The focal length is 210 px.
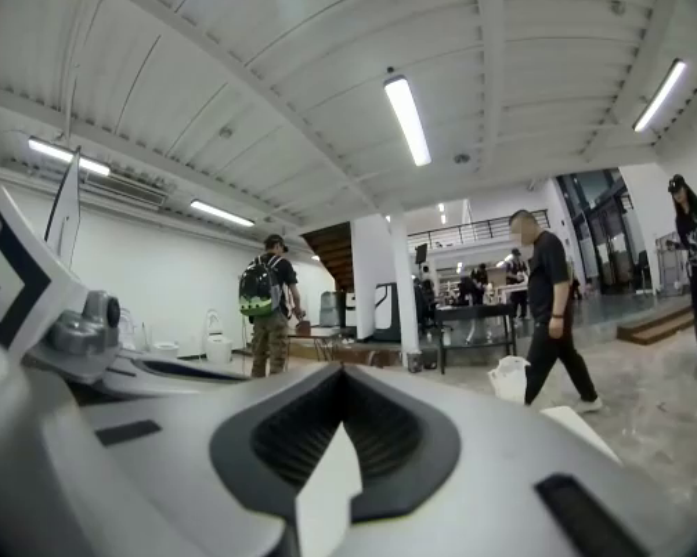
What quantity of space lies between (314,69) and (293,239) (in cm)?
424.4

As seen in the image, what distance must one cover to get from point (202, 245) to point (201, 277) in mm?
675

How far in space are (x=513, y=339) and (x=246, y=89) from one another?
3765 mm

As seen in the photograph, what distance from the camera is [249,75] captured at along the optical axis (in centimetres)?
115.3

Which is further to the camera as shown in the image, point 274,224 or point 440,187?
point 274,224

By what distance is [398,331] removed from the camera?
11.586 ft

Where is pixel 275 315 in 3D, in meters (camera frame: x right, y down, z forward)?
(-0.631, 0.332, 1.764)

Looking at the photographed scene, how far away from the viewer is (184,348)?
10.853ft

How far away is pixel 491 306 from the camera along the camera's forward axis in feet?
7.596

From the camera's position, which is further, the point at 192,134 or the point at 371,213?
the point at 371,213

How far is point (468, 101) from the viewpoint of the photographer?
152.3 cm

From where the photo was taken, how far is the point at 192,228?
340.4cm

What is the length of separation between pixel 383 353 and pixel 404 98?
10.724ft

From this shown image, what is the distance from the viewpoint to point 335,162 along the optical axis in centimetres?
235.7

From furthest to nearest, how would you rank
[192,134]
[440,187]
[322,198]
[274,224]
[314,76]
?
[274,224], [322,198], [440,187], [192,134], [314,76]

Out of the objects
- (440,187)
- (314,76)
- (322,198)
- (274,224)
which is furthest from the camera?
(274,224)

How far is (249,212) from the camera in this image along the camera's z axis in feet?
11.606

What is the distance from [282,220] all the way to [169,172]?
214.9 cm

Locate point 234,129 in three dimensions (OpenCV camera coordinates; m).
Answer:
(-1.247, -1.602, 1.762)

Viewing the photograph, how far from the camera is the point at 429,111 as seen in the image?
5.590ft

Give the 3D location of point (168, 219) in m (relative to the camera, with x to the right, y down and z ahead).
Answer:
(-3.198, -0.989, 2.899)

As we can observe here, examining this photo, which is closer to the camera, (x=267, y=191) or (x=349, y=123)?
(x=349, y=123)

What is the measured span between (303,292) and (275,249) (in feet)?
12.427
